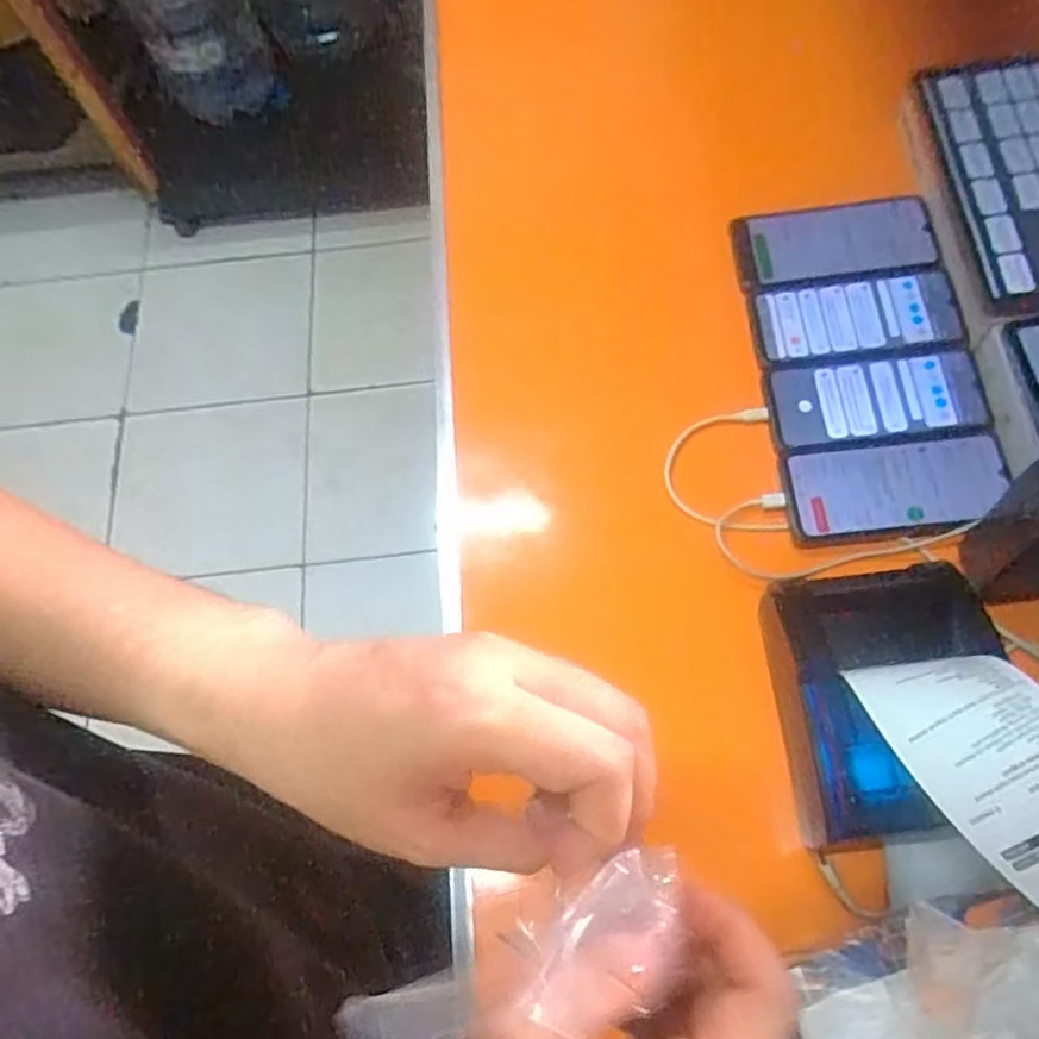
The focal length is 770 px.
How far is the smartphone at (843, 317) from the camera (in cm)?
61.5
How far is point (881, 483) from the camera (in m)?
0.562
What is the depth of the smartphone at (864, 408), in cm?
59.4
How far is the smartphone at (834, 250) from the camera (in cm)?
63.4
